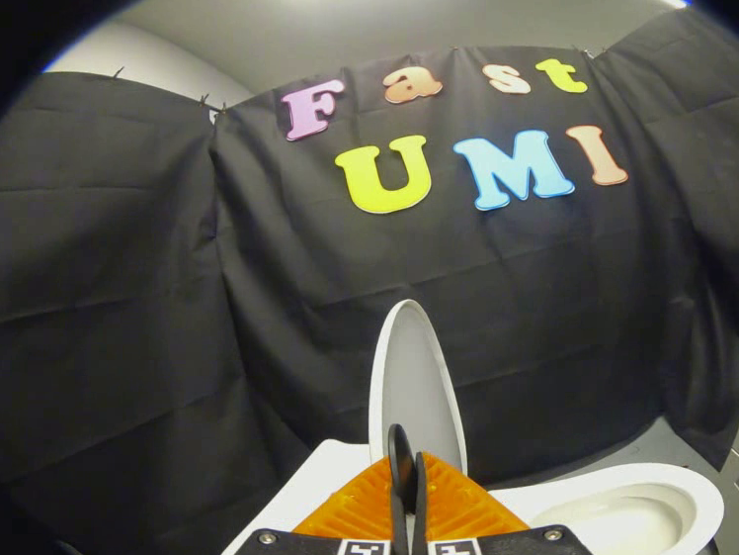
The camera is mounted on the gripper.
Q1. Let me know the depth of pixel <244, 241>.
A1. 106.3 cm.

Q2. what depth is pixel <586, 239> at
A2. 87.0 cm.

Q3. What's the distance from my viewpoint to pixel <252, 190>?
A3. 107.8 cm.

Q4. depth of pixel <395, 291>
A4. 97.0 cm.

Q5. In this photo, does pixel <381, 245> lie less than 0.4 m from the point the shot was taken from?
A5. No.

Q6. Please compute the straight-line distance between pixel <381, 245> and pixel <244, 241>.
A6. 47.5 cm.

